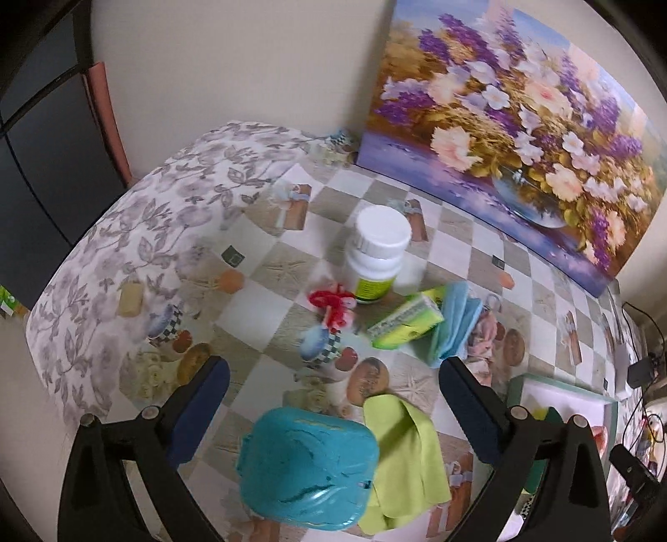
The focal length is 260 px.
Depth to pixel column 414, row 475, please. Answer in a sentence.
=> The depth is 177 mm.
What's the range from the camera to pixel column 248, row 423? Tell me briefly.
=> 212 mm, roughly.
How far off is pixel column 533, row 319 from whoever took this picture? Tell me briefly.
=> About 289 mm.
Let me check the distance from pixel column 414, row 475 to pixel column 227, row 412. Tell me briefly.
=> About 187 mm.
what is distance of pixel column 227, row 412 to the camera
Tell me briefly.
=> Approximately 214 mm.
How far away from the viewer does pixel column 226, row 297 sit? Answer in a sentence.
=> I'd estimate 273 mm.
